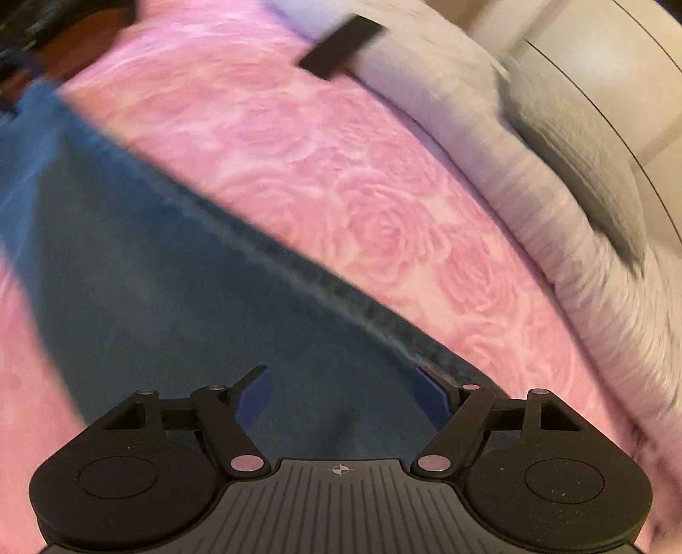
**Has point (333, 331) got more than 400 millimetres of space between it and the camera?
[A] No
[B] Yes**
A

**point (150, 340) vs point (249, 215), which is further away
[A] point (150, 340)
[B] point (249, 215)**
B

**point (561, 312) further from lens than point (65, 333)
[A] No
[B] Yes**
B

**From the camera, how far is point (134, 237)?
[A] 224 millimetres
[B] 369 millimetres
[C] 608 millimetres
[D] 136 millimetres**
A

**How far are point (249, 215) and point (333, 331) from each other?
[A] 129 millimetres
[B] 71 millimetres
[C] 21 millimetres
[D] 39 millimetres**
A

